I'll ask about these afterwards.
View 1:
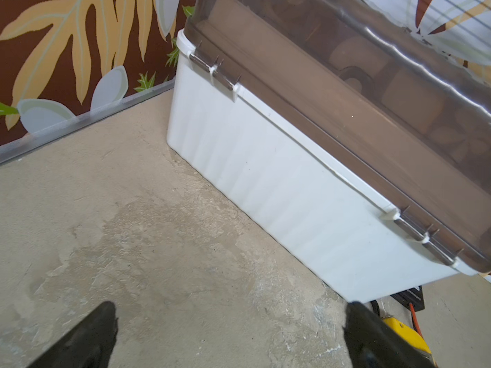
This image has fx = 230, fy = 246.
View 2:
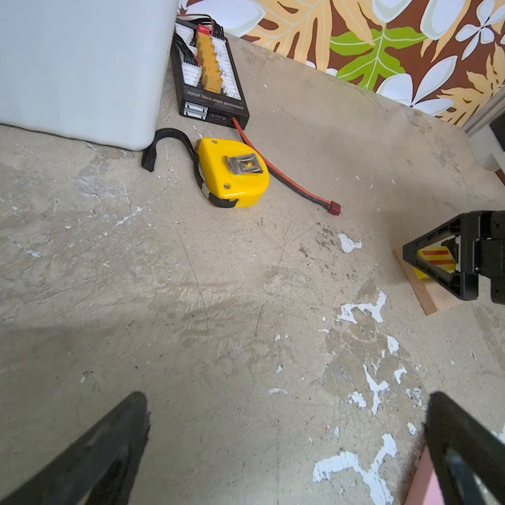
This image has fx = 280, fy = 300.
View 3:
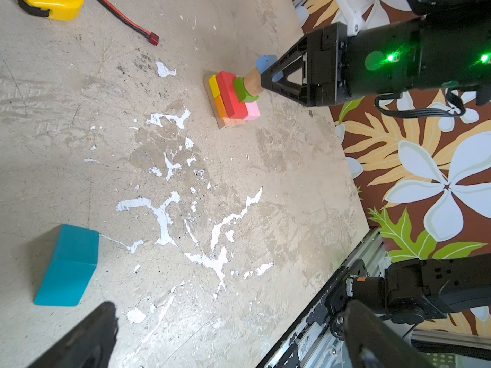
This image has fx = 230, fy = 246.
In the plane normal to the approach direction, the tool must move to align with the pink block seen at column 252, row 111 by 37 mm right and 22 mm up.
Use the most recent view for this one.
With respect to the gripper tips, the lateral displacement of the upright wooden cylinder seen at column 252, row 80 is 33 mm right.
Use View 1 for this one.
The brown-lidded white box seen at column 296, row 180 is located 154 mm from the end effector's fingertips.
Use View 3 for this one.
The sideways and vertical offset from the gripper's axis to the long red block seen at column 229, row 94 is 2 mm right and 47 mm up.
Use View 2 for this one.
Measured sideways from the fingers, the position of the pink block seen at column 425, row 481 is 93 mm right.
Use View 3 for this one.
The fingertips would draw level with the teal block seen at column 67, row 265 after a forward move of 68 mm.
